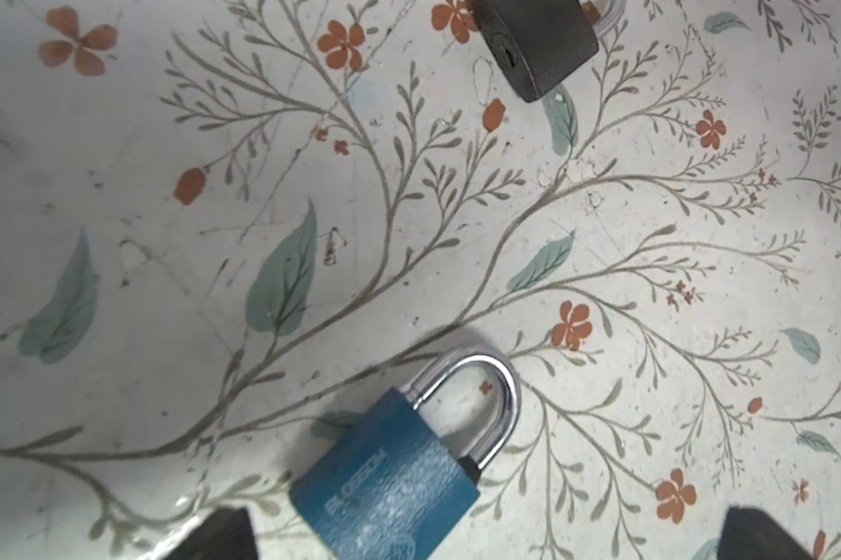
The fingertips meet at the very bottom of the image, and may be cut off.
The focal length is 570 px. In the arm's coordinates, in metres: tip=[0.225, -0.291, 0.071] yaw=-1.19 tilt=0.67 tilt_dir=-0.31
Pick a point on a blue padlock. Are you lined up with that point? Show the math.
Blue padlock: pixel (401, 492)
Going straight down, the gripper lands at: (384, 440)
Offset right in the picture ~ 0.005 m
Offset up in the picture ~ -0.013 m
Picture right, in the arm's axes = (cos(yaw), sin(yaw)) = (cos(-1.19), sin(-1.19)) = (0.372, -0.928)
Picture up, in the arm's axes = (-sin(yaw), cos(yaw)) = (0.928, 0.372)
Move = offset right * picture right + offset up * picture up = 0.005 * (0.372, -0.928) + (-0.013) * (0.928, 0.372) = (-0.010, -0.009) m
Goal = tip + move = (0.225, -0.291) + (-0.010, -0.009) = (0.215, -0.300) m
Length of the move = sqrt((-0.010)**2 + (-0.009)**2) = 0.013 m
Lined up (within 0.02 m)? 0.013 < 0.02, so yes
